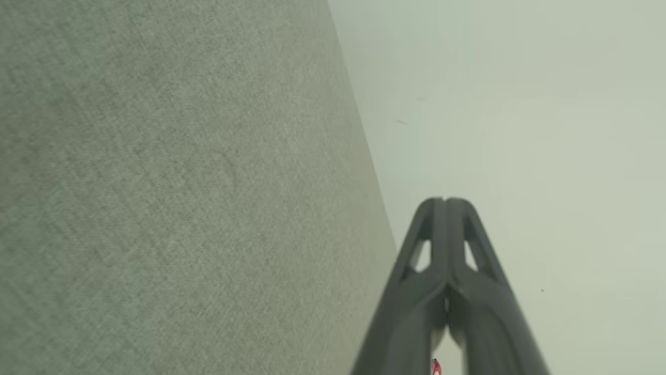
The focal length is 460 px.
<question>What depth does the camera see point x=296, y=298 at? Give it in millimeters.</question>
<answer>294 mm</answer>
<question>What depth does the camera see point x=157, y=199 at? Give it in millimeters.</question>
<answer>195 mm</answer>
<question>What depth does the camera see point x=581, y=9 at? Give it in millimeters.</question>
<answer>486 mm</answer>
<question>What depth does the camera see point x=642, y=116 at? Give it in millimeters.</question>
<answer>507 mm</answer>
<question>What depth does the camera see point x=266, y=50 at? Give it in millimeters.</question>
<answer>291 mm</answer>
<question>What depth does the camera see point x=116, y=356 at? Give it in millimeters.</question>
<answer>174 mm</answer>
